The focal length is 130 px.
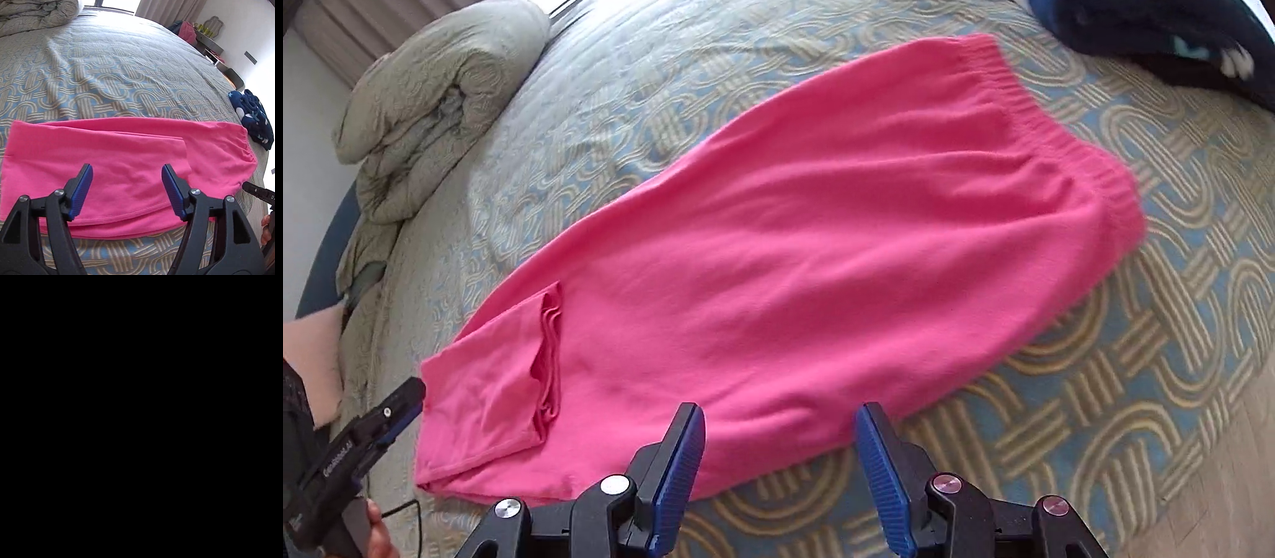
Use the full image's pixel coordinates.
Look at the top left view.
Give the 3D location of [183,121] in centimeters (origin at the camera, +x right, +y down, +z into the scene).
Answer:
(8.8, -3.0, 24.1)

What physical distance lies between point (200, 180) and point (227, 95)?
0.520m

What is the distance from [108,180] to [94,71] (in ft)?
0.807

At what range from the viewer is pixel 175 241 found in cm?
13.7

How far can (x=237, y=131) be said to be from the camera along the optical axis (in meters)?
0.309

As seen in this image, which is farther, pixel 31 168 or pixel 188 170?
pixel 188 170

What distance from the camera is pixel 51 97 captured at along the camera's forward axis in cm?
19.6

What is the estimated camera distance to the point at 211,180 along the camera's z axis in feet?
0.686

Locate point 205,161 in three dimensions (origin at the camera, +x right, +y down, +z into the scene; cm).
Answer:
(13.2, 4.7, 22.4)

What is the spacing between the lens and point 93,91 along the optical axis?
23.3cm

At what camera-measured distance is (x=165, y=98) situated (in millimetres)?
293

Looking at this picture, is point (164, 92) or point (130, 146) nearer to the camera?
point (130, 146)

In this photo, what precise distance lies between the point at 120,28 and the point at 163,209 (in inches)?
31.01

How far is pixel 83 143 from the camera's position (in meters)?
0.157

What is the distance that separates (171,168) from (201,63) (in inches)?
30.05

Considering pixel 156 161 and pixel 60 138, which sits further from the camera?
pixel 156 161

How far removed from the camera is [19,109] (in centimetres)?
16.1
